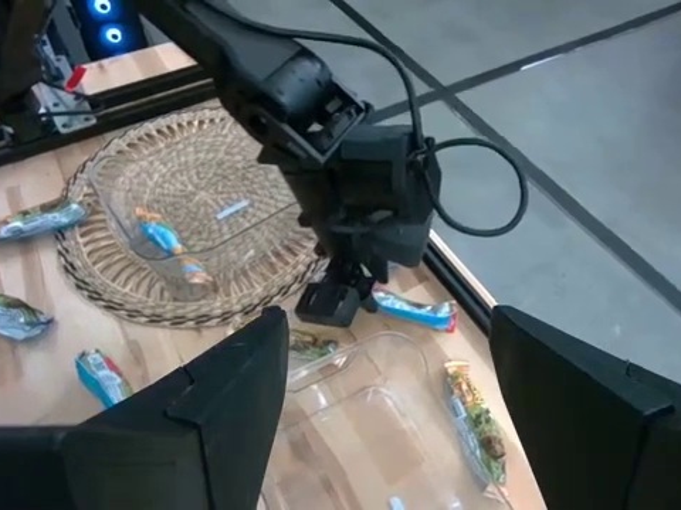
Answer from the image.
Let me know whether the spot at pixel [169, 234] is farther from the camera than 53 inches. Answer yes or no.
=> No.
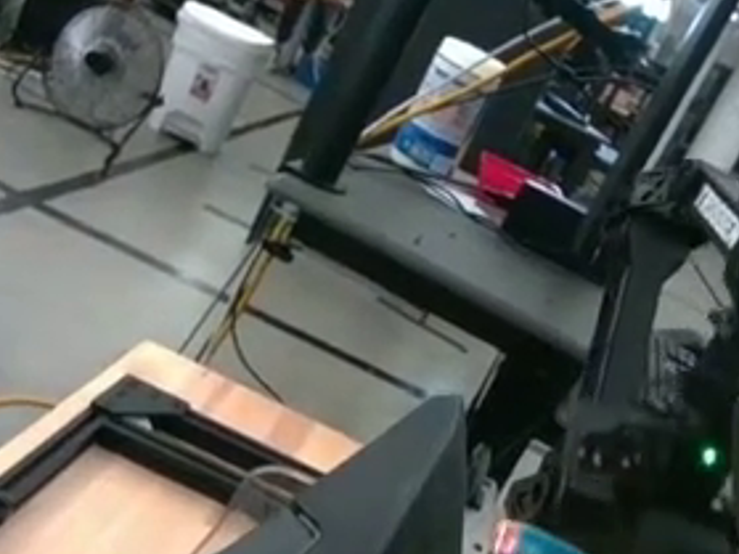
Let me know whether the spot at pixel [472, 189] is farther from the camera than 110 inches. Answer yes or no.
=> No.
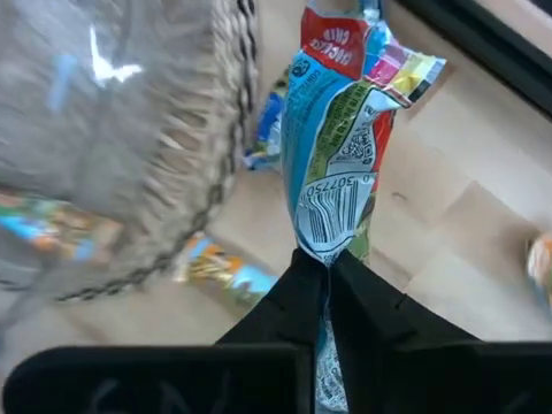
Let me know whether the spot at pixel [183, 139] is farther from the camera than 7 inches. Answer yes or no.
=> Yes.
